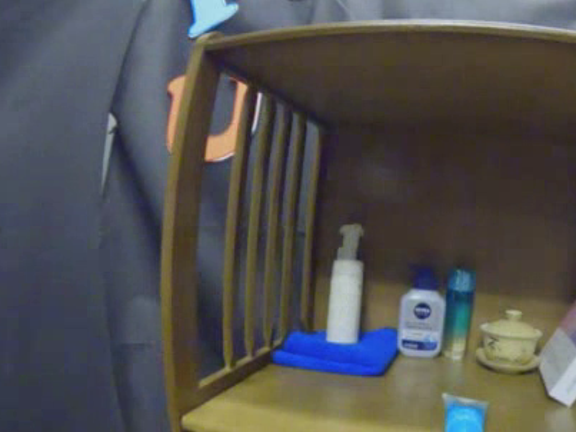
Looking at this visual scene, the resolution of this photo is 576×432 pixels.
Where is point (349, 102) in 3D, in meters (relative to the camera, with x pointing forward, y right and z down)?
(0.546, 0.065, -0.161)

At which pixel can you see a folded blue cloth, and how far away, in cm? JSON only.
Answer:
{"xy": [339, 352], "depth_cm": 51.4}

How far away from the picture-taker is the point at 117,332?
117.1cm

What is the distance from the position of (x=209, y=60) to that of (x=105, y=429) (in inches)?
46.64

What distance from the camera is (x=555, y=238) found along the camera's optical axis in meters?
0.551

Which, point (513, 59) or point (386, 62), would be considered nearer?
point (513, 59)

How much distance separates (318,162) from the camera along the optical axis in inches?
25.94

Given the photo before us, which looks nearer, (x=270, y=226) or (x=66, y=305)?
(x=270, y=226)

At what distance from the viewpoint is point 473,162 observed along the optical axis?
60.5 centimetres

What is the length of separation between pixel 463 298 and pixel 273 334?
0.256 metres

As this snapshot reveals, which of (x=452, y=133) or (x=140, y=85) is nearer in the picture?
(x=452, y=133)

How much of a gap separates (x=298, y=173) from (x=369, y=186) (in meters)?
0.123

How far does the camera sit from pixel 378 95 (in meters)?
0.505

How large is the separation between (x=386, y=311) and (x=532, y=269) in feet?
0.718

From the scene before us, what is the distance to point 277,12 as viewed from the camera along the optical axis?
1.176 metres

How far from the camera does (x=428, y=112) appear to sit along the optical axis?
1.770 ft

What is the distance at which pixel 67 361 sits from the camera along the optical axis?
3.494ft

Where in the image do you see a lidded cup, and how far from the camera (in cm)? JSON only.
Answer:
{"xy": [509, 339], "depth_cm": 48.7}

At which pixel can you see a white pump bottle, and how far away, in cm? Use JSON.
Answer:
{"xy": [348, 286], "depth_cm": 60.6}

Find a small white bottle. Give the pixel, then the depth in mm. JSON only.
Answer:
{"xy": [422, 318], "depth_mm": 569}

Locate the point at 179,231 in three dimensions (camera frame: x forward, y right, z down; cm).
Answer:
(38.0, -9.1, 1.0)
